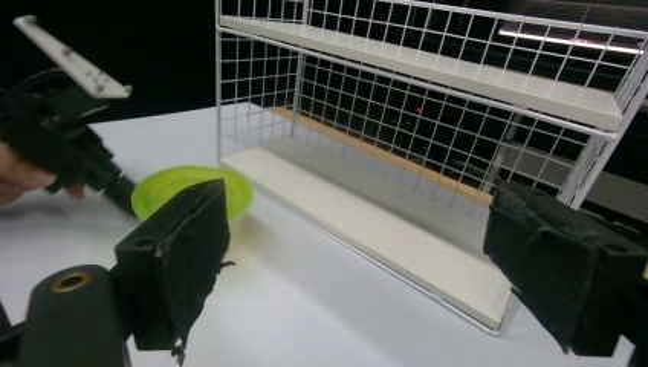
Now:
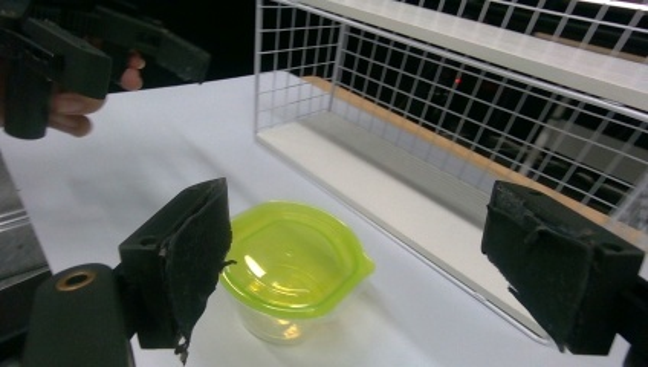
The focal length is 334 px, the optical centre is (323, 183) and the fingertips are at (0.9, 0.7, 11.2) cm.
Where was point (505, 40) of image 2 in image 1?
[463, 68]
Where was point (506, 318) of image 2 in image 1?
[460, 314]
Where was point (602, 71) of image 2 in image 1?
[551, 93]
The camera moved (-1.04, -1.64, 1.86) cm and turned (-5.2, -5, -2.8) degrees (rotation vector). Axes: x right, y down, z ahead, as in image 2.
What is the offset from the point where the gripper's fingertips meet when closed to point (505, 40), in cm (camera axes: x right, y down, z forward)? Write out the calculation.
In image 1: (463, 68)
Lens distortion: small
Corrected for the turn = (463, 68) rotated by (5.2, 5, 2.8) degrees = (511, 35)
Disparity in x = 511 - 505 = 6 px, too small to triangulate
Depth ≈ 27.6 cm
Right of the camera ≈ 15.2 cm
Down from the camera ≈ -11.9 cm
Offset = (right, down, depth) - fingertips = (15.2, -11.9, 27.6) - (0.9, 0.7, 11.2) = (14.3, -12.6, 16.4) cm
Between the fingers? no
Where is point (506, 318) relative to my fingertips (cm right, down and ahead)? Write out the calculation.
In image 1: (460, 314)
Lens distortion: small
Corrected for the turn = (460, 314) rotated by (5.2, 5, 2.8) degrees = (484, 292)
Disparity in y = 292 - 318 = -26 px
Pixels from centre = 292 - 183 = 109 px
Depth = (focal length × move down - pixels from centre × move ahead) / disparity = (334 × (-1.64) - 109 × 1.86) / (-26) = (-547.76 - 202.74) / (-26) = -750.5 / (-26) = 28.9 cm
Right of the camera ≈ 16.0 cm
Down from the camera ≈ 11.9 cm
Offset = (right, down, depth) - fingertips = (16.0, 11.9, 28.9) - (0.9, 0.7, 11.2) = (15.1, 11.2, 17.7) cm
Between the fingers? no
